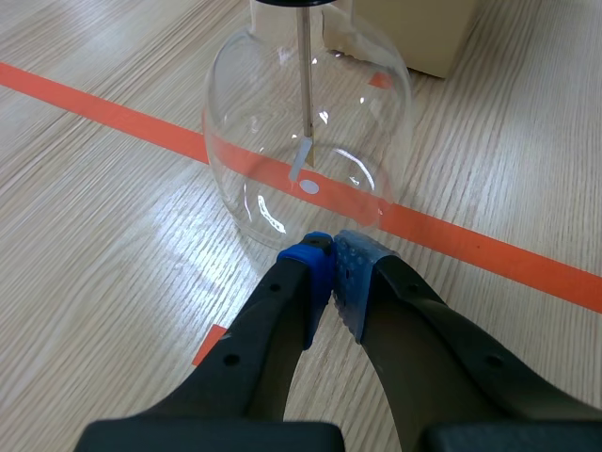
Depth of the spot at pixel <46, 235> from the viewer? Answer: 20.0 centimeters.
Depth of the spot at pixel <207, 213> from the viewer? Answer: 20.6 centimeters.
Depth of the spot at pixel <570, 208> from the viewer? Answer: 20.2 centimeters.
Depth of the spot at pixel <81, 330> from the viewer? Answer: 17.2 centimeters.
Depth of the spot at pixel <409, 237> from the viewer? Answer: 19.5 centimeters.
